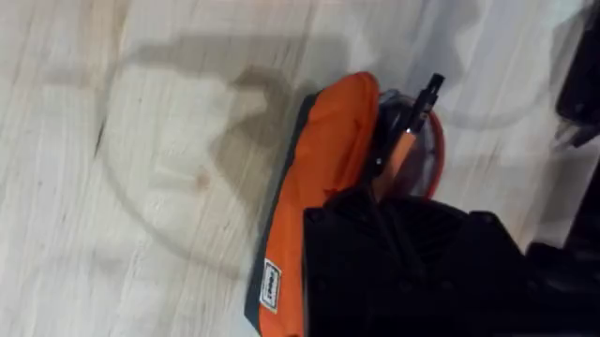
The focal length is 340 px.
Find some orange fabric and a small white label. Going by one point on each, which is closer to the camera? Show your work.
Orange fabric: at (332, 146), depth ≈ 22.0 cm
Small white label: at (272, 275), depth ≈ 25.9 cm
Comparison: 22.0 < 25.9
Closer: orange fabric
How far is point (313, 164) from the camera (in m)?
0.227
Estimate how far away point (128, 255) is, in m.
0.288
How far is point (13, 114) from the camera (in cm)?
25.9
